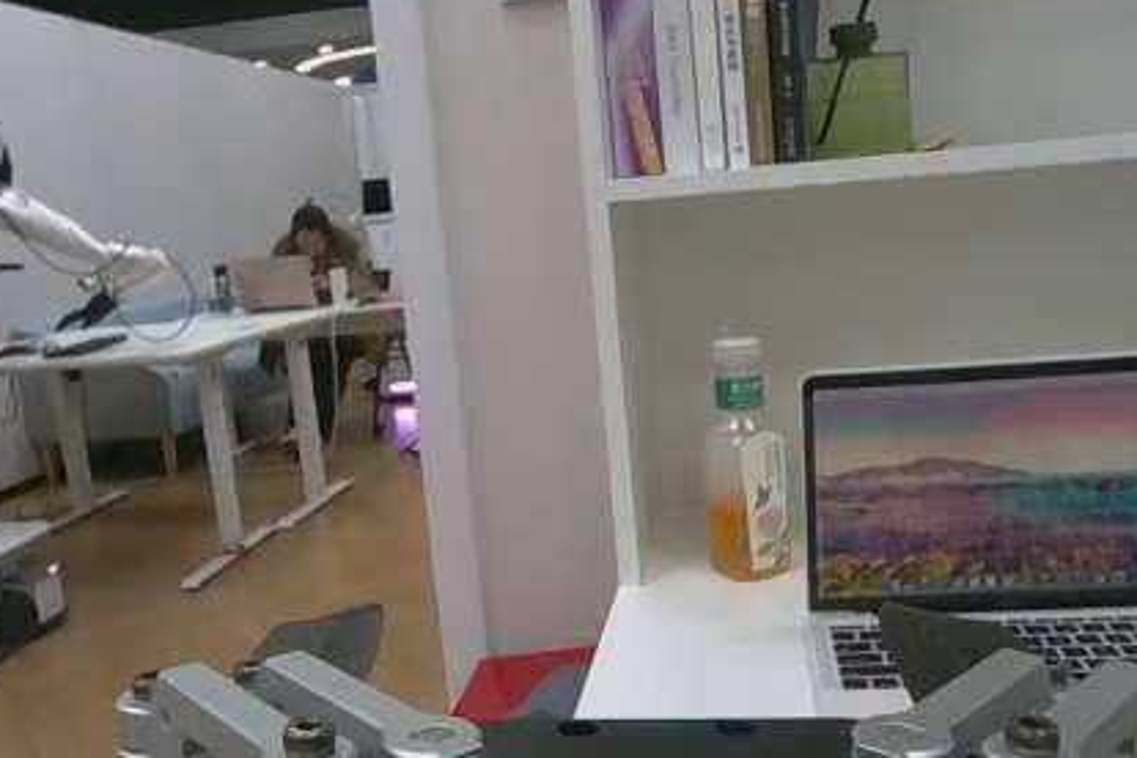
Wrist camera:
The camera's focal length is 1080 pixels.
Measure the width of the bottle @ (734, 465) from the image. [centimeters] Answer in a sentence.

Width-wise, the bottle @ (734, 465) comes in at 6.7 cm.

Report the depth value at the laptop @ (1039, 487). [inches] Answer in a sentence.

In this image, the depth of the laptop @ (1039, 487) is roughly 28.7 in.

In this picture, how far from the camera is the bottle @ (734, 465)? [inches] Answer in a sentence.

The z-distance from the camera to the bottle @ (734, 465) is 35.3 in.

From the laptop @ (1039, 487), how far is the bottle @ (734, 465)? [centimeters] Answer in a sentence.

The Euclidean distance from the laptop @ (1039, 487) to the bottle @ (734, 465) measures 24.8 cm.

